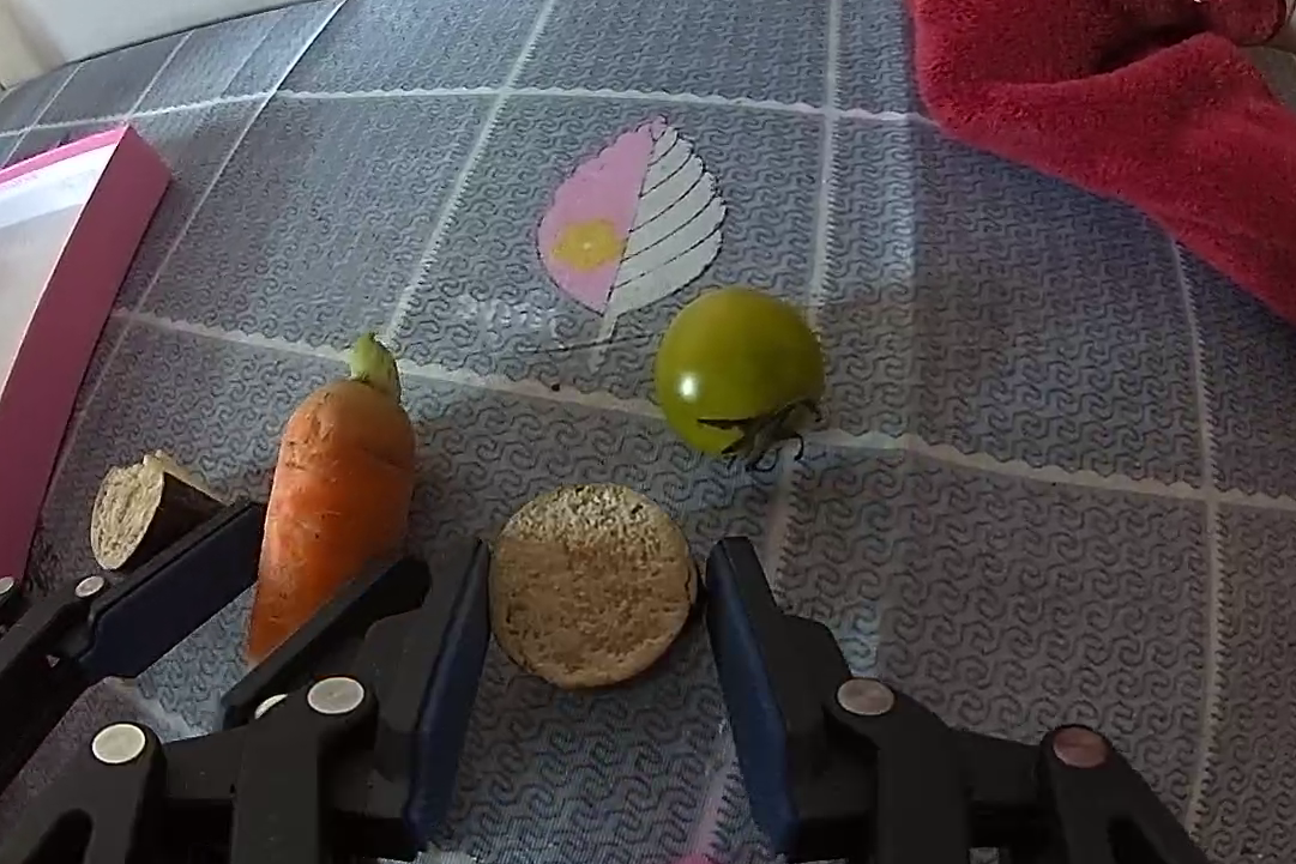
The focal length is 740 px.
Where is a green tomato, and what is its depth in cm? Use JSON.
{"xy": [740, 381], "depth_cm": 13.1}
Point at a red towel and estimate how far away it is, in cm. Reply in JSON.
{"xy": [1213, 147], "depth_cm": 12.6}
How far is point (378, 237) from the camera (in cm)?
20.6
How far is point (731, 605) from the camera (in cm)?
9.8
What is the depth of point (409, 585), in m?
0.127
